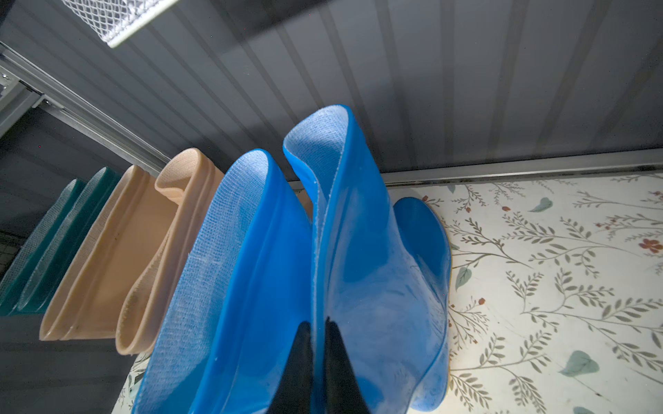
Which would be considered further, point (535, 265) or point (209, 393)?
point (535, 265)

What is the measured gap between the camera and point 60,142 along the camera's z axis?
18.38 inches

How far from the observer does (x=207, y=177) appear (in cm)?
20.2

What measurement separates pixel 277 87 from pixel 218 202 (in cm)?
23.5

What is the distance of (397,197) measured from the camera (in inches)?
15.59

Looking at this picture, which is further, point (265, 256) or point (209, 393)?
point (265, 256)

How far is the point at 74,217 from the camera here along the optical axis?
0.279 meters

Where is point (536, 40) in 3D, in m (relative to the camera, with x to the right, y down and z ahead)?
(0.209, -0.147, 0.224)

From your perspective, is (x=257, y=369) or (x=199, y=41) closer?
(x=257, y=369)

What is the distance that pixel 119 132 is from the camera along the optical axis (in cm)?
52.3

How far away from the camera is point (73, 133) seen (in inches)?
19.01

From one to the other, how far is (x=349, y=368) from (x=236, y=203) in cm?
12.6

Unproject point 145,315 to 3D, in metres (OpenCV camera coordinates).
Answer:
(-0.109, 0.065, 0.145)

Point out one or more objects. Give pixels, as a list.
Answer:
- bright blue rain boot (381,280)

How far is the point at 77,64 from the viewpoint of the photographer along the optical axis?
1.277ft

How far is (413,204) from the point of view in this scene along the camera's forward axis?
1.185ft

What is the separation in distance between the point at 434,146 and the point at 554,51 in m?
0.158

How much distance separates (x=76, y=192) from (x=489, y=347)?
0.556 meters
